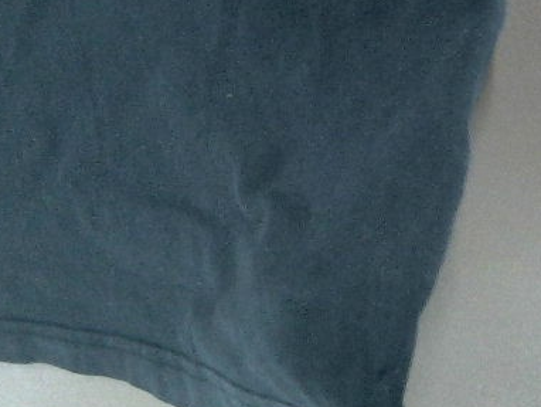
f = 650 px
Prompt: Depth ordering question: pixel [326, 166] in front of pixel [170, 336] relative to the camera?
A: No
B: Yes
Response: B

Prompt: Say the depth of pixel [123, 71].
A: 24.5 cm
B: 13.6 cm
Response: A

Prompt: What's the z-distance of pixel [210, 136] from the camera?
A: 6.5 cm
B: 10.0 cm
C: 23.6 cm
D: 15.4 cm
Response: C

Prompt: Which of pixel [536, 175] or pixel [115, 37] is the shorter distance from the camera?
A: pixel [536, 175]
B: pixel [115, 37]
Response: A

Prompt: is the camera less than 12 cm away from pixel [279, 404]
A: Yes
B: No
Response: B

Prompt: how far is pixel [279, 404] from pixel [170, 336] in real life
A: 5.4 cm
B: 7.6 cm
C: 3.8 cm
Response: A

